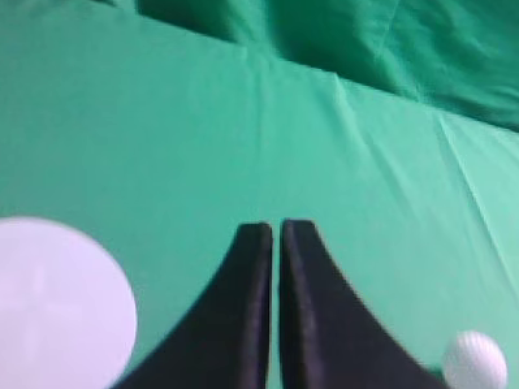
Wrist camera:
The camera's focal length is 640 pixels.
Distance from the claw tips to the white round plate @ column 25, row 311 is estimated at 28.6 centimeters.
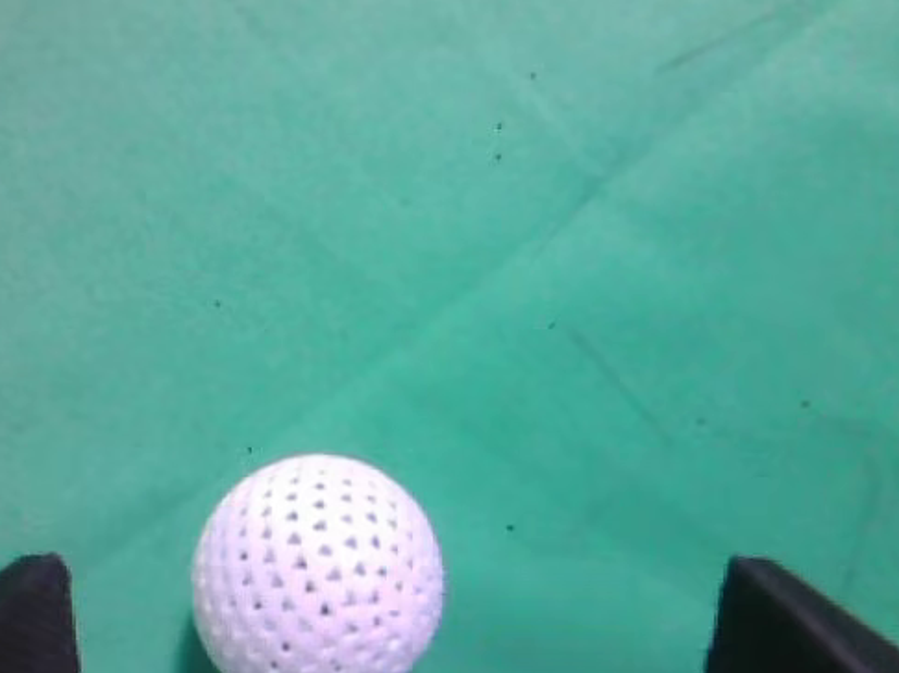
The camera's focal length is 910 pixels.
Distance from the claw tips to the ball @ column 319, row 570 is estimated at 1.6 centimeters.
